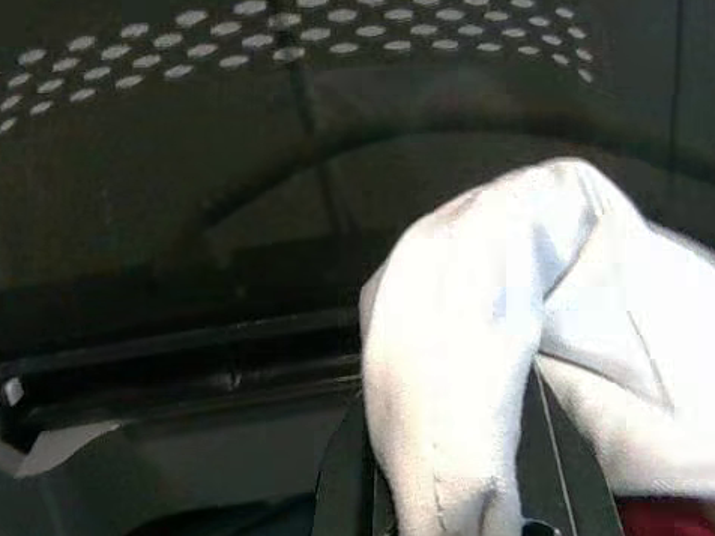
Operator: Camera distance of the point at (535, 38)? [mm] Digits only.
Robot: 255
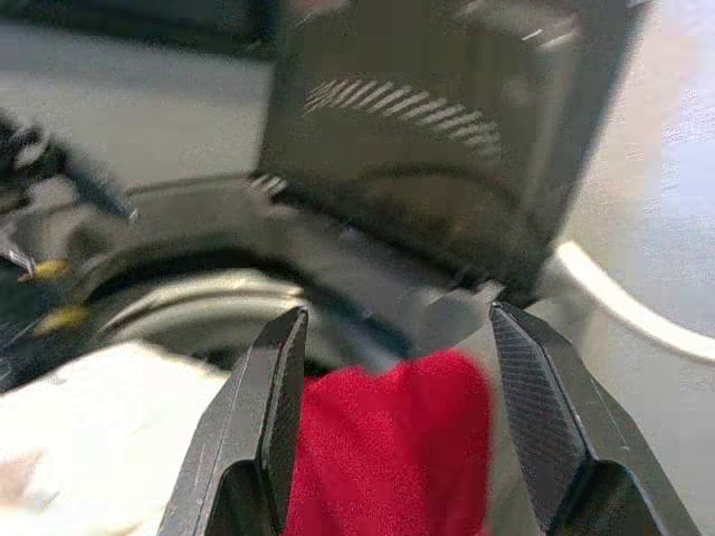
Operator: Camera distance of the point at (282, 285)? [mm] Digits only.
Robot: 613
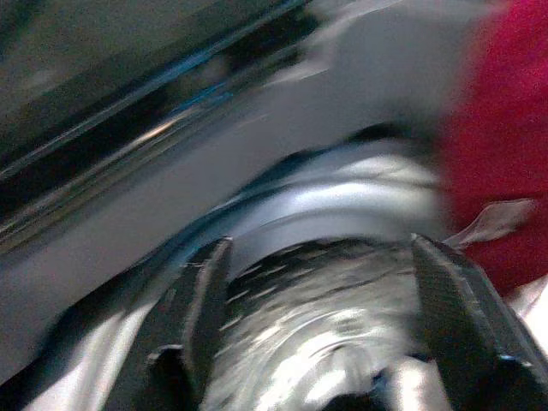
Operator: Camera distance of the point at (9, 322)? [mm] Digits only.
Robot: 200
